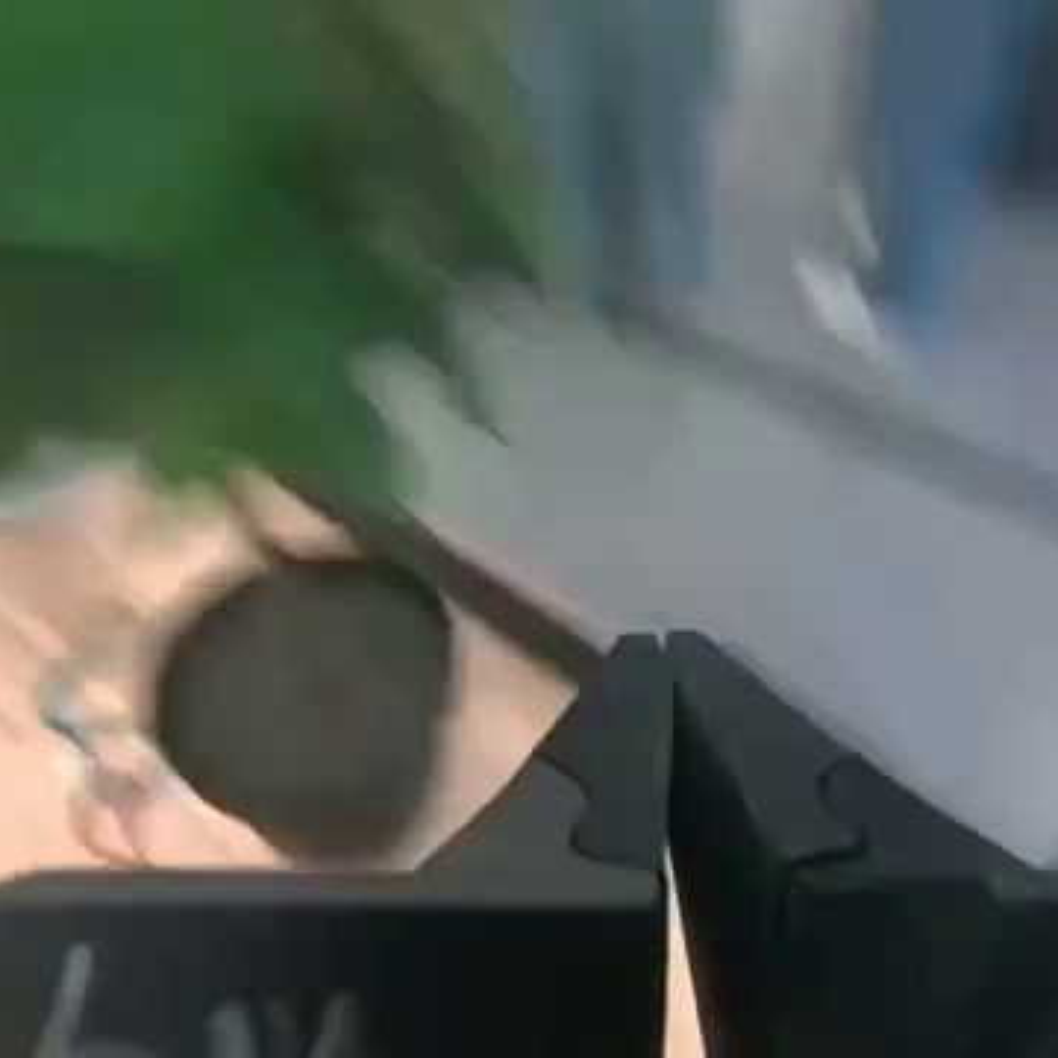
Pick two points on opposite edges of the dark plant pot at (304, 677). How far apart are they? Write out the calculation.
Actual span ≈ 10.7 cm
Edge pixels: (157, 708), (448, 708)
Span in the image = 448 - 157 = 291 px
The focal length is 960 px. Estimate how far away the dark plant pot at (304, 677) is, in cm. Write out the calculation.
Distance = focal length × actual span / span in the image = 960 × 10.7 / 291 = 35.3 cm
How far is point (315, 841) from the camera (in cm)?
38.3
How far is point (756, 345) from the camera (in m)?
1.213
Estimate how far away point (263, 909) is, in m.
0.033
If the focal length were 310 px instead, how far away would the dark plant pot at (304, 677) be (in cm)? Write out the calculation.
Distance = focal length × actual span / span in the image = 310 × 10.7 / 291 = 11.4 cm
